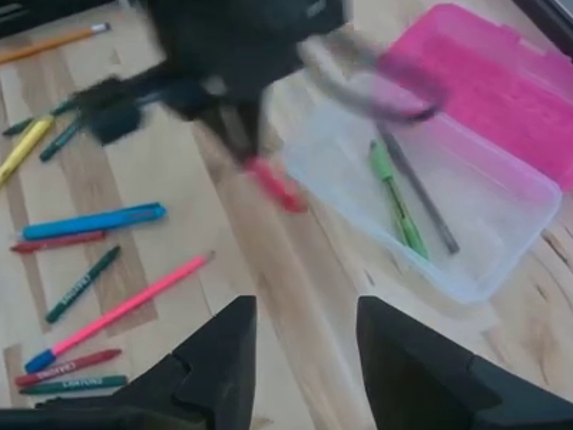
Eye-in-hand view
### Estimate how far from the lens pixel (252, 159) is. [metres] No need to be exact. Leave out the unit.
0.34

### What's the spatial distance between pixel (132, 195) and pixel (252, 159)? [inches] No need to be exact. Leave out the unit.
7

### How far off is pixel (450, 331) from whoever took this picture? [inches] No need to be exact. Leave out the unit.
15

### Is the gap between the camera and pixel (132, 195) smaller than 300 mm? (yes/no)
no

